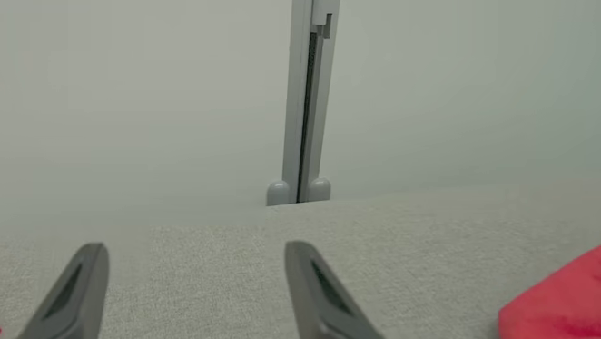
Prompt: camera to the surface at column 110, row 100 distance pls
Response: approximately 63.5 cm

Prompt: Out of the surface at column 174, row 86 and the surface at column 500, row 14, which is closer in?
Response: the surface at column 174, row 86

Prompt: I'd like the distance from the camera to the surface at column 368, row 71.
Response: approximately 75.2 cm

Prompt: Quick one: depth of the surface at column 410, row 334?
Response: approximately 27.7 cm

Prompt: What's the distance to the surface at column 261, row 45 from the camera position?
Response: approximately 68.3 cm

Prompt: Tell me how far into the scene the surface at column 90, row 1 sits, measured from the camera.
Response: approximately 58.0 cm

